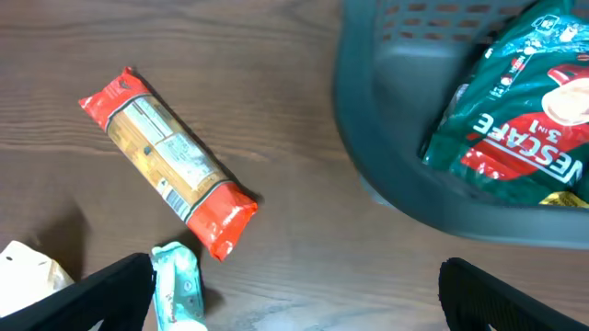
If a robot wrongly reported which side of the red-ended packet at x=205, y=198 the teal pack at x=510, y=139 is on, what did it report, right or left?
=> Left.
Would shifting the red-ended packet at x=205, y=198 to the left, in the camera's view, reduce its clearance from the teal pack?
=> No.
